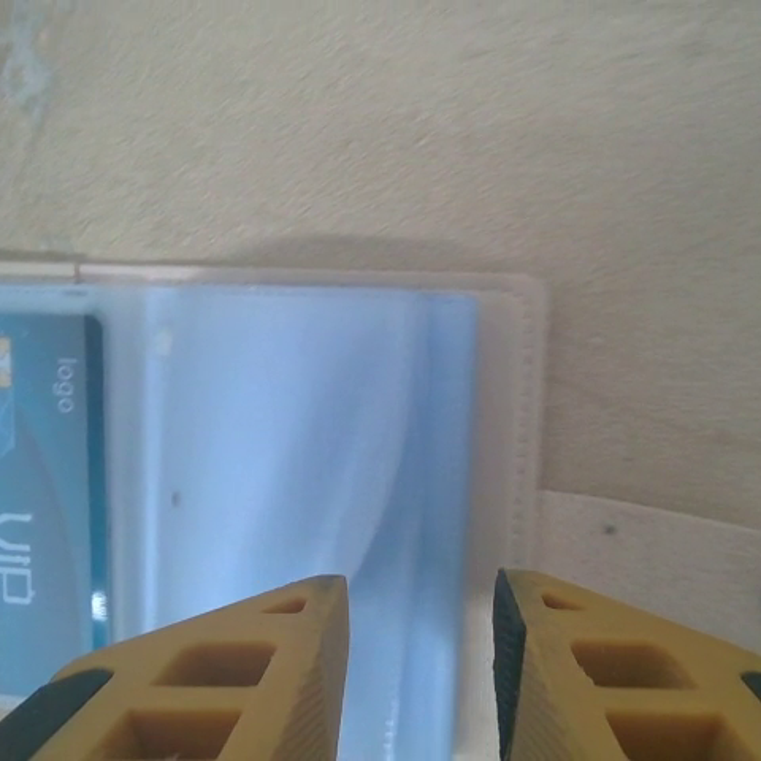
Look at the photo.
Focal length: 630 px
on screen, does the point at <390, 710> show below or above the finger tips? Below.
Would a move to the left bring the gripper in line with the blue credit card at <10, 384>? Yes.
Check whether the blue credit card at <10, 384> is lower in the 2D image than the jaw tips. No.
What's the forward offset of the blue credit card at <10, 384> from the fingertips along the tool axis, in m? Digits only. 0.051
